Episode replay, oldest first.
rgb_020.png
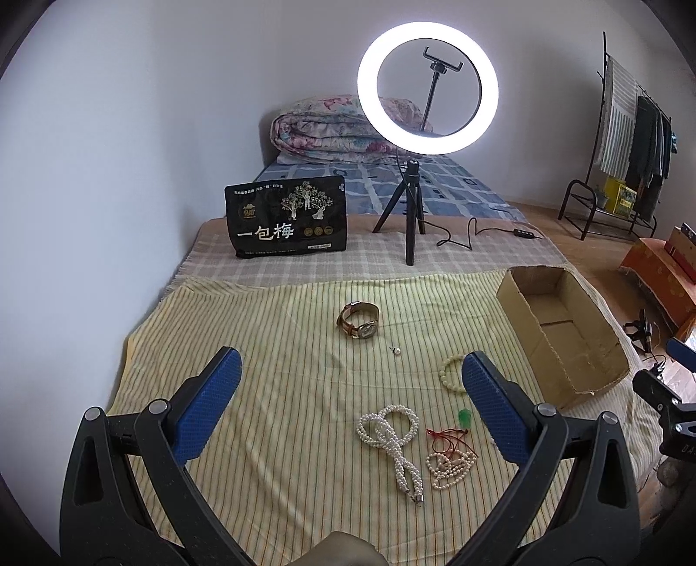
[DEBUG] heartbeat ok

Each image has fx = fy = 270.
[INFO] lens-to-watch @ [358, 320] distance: 15.7in
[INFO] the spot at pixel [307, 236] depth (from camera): 20.4in
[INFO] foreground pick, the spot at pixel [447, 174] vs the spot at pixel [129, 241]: the spot at pixel [129, 241]
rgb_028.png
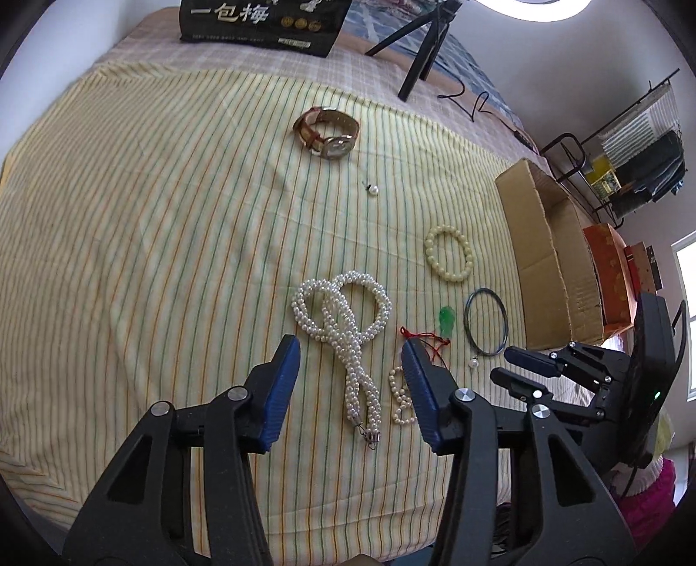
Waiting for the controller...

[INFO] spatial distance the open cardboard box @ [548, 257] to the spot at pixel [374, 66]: 15.1in
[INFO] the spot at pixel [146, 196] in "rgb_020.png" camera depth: 14.5in
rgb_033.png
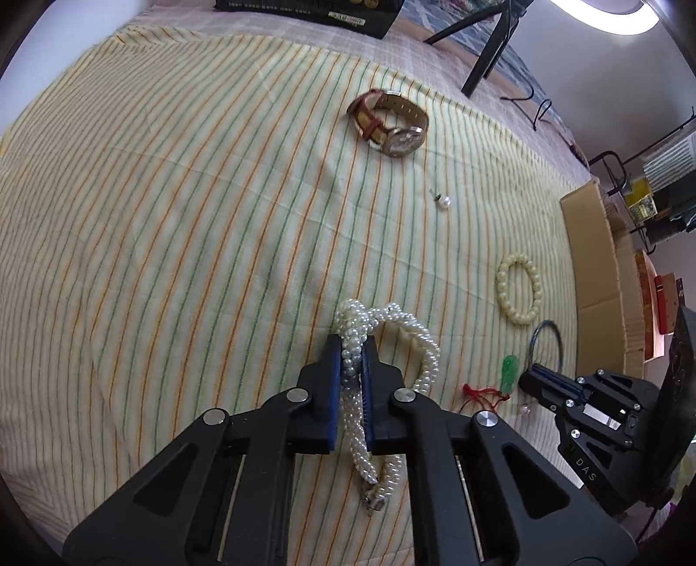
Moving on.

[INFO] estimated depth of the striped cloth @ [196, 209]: 4.7in
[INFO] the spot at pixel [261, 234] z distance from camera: 5.1in
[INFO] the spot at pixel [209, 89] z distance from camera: 5.5in
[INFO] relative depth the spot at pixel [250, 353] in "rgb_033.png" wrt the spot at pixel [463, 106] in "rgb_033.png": -4.7in
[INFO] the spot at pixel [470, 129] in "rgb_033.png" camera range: 8.9in
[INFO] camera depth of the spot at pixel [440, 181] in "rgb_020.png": 40.7in
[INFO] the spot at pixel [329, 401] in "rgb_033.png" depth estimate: 3.0in
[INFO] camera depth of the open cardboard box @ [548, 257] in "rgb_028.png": 9.5in
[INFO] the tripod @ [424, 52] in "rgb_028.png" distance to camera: 11.2in
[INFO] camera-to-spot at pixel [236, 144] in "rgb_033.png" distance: 5.4in
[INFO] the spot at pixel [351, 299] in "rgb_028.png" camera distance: 7.6in
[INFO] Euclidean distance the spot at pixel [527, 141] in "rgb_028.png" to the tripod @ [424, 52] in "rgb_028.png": 16.1in
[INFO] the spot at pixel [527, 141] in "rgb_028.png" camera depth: 20.0in
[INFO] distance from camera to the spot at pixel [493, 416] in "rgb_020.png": 2.9in
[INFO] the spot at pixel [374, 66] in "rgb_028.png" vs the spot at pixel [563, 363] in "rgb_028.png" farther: the spot at pixel [374, 66] in "rgb_028.png"
